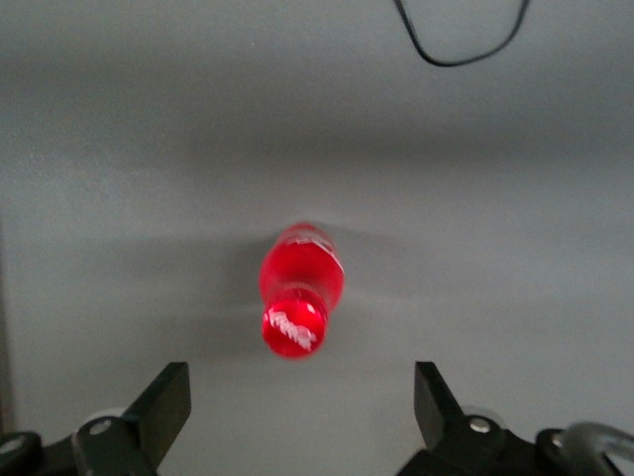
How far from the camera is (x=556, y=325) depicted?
344mm

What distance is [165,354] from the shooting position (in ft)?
1.102

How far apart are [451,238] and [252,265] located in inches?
6.83

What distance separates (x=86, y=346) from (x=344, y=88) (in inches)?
12.35

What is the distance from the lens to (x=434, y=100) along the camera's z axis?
31.5 centimetres

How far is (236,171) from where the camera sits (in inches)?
12.48

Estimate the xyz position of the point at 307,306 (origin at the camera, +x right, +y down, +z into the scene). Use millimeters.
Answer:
(-6, 32, 178)

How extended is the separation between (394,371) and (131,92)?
326 mm

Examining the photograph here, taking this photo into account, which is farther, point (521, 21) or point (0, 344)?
point (0, 344)

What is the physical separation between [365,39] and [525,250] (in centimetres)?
22.6

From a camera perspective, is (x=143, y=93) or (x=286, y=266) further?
(x=143, y=93)

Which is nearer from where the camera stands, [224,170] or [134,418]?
[134,418]

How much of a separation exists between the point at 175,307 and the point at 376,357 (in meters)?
0.183

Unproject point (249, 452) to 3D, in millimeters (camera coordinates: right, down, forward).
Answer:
(-67, 198, 350)

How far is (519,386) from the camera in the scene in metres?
0.351

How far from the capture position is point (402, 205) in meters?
0.326

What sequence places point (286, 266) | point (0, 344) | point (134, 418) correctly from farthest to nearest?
point (0, 344) > point (286, 266) > point (134, 418)

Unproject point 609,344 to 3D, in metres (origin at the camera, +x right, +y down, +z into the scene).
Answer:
(0.266, 0.098, 0.349)

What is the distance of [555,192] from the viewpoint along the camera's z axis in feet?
1.078

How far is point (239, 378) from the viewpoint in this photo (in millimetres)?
341

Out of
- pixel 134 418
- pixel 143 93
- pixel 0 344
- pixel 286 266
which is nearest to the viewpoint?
pixel 134 418

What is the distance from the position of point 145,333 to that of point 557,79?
413mm

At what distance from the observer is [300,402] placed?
0.346 metres
